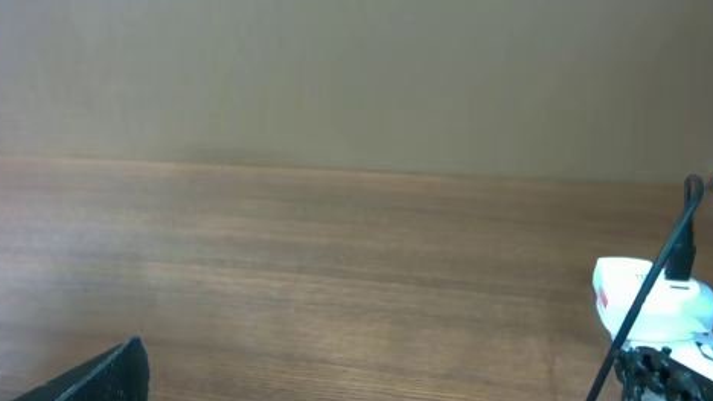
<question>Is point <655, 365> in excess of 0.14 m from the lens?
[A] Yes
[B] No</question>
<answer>B</answer>
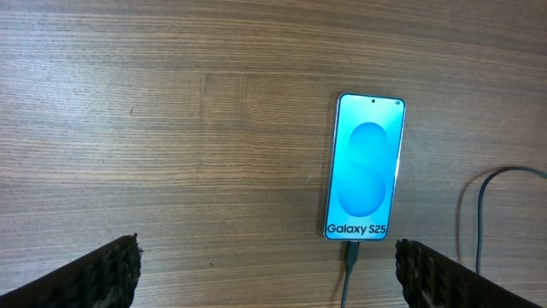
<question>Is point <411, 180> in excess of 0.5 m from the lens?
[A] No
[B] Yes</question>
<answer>A</answer>
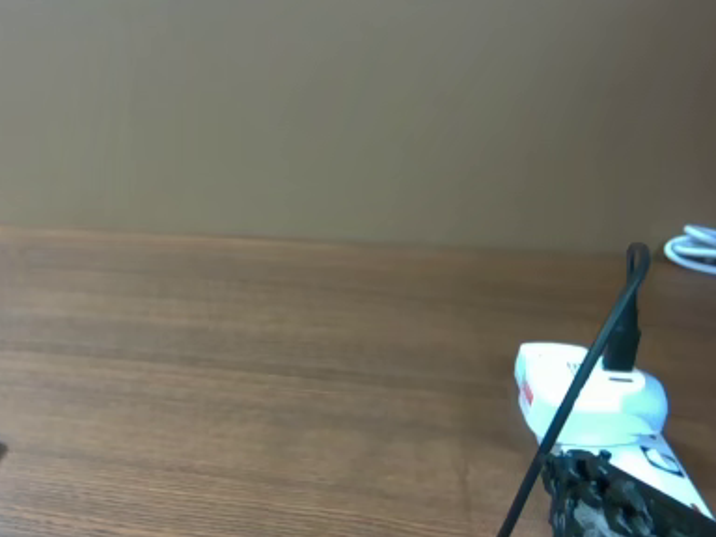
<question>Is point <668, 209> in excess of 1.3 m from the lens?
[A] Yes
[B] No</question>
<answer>B</answer>
